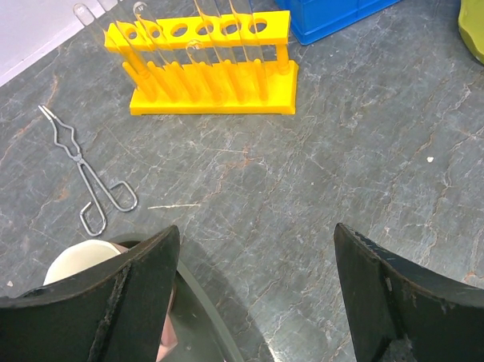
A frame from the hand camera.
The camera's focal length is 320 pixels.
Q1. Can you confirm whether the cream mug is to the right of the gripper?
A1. no

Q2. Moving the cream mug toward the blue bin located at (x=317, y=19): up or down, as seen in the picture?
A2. up

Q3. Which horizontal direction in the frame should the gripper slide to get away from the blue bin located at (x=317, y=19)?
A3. left

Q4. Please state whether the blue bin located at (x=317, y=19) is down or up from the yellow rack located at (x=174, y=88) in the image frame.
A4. up

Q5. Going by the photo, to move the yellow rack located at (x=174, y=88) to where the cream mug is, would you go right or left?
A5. left

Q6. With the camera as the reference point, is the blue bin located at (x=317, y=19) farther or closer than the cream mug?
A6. farther

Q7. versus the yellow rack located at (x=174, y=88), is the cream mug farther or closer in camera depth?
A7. closer

